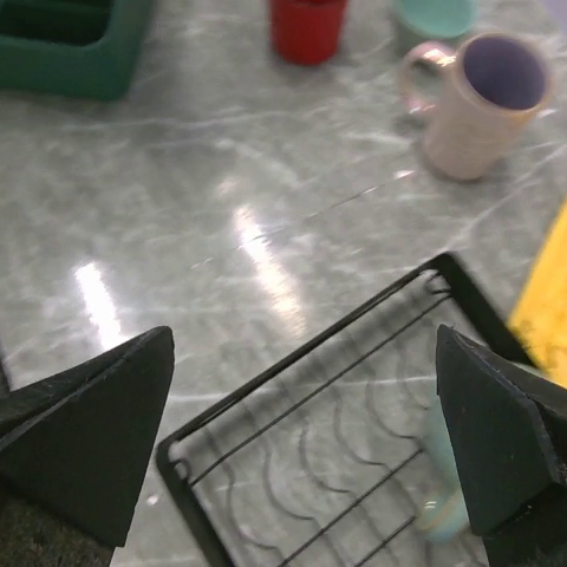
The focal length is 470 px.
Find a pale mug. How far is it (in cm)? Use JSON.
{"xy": [496, 85], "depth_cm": 44.0}
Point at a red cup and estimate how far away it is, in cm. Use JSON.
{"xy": [305, 26], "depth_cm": 46.5}
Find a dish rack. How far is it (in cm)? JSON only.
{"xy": [302, 469], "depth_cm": 37.5}
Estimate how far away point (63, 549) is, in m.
0.087
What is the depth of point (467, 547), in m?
0.367
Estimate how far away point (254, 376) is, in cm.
41.6
